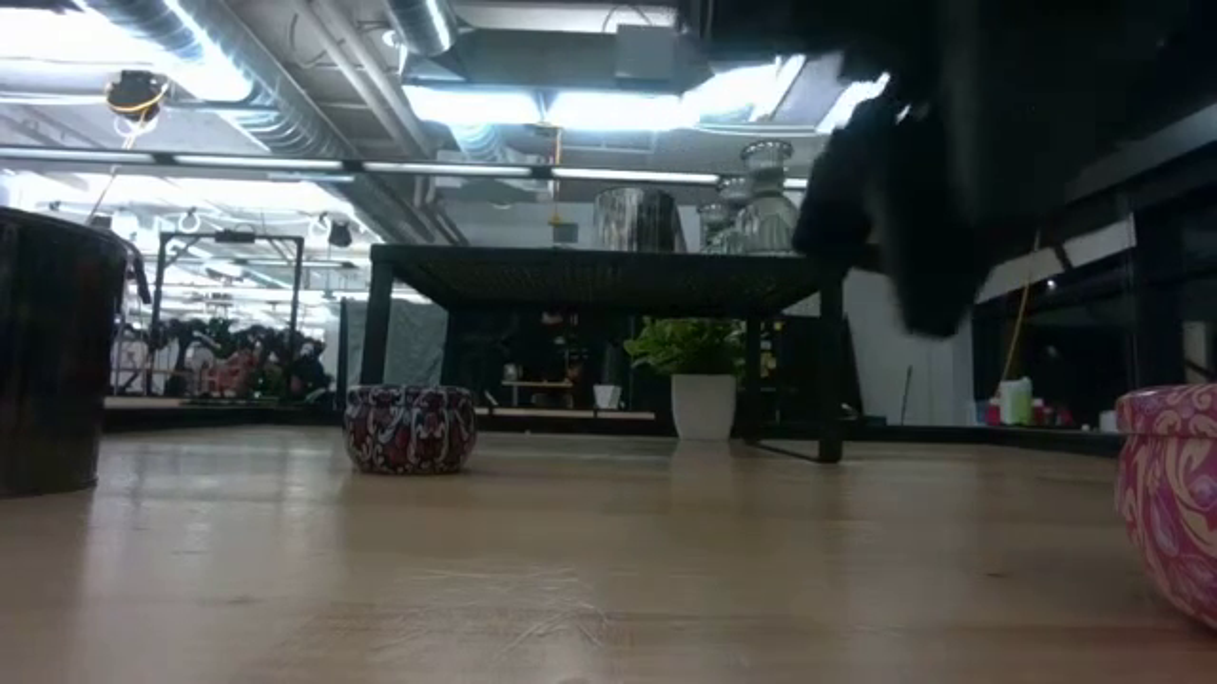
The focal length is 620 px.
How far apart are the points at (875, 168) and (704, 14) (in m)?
0.07
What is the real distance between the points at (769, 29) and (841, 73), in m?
0.03
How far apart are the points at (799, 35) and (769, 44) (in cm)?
0.9
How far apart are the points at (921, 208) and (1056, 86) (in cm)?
5.0
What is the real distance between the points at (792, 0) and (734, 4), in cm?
1.7
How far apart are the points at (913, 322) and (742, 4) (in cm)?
10.9
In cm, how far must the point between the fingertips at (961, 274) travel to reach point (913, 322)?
1.8
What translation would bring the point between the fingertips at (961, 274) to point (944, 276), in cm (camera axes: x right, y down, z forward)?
0.7, -0.2, 2.0
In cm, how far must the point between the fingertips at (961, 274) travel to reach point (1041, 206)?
2.1
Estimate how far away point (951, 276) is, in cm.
14.7
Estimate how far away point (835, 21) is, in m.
0.19
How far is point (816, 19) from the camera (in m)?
0.19
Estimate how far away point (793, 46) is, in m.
0.20
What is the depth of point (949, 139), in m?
0.18
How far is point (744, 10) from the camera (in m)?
0.19
